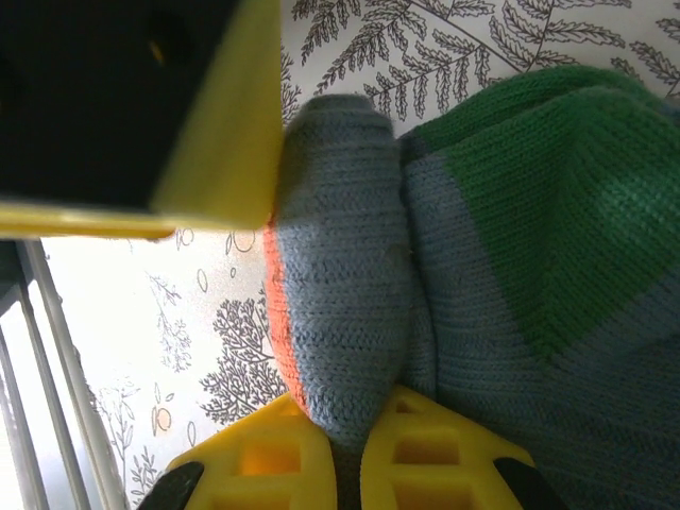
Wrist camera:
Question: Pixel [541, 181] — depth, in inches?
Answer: 2.9 in.

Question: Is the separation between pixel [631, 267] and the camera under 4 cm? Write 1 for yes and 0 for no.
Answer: 0

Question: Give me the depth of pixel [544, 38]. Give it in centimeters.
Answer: 9.0 cm.

